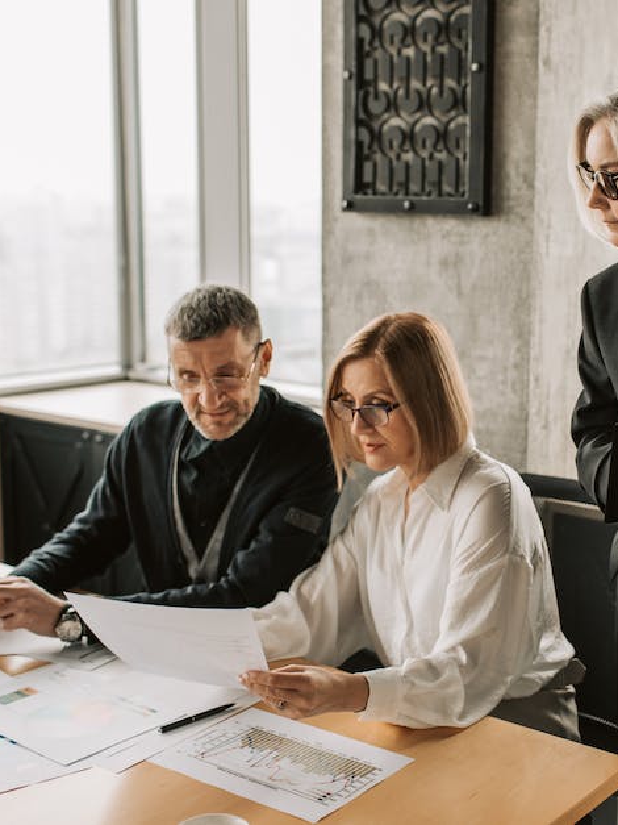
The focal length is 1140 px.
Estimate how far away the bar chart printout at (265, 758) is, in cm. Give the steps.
Edge pixels: (151, 762), (412, 758)
Real span parallel to the image plane ≈ 33.7 cm
Span in pixels = √((412 - 151)² + (762 - 758)²) = 261 px
Depth = focal length · real span / span in pixels = 1140 · 33.7 / 261 = 147.2 cm
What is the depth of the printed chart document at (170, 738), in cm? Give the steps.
Edge pixels: (97, 768), (252, 699)
Real span parallel to the image plane ≈ 22.7 cm
Span in pixels = √((252 - 97)² + (768 - 699)²) = 170 px
Depth = focal length · real span / span in pixels = 1140 · 22.7 / 170 = 152.2 cm
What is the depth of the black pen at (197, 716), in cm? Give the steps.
Edge pixels: (159, 731), (235, 704)
Real span parallel to the image plane ≈ 11.3 cm
Span in pixels = √((235 - 159)² + (731 - 704)²) = 81 px
Depth = focal length · real span / span in pixels = 1140 · 11.3 / 81 = 159.0 cm
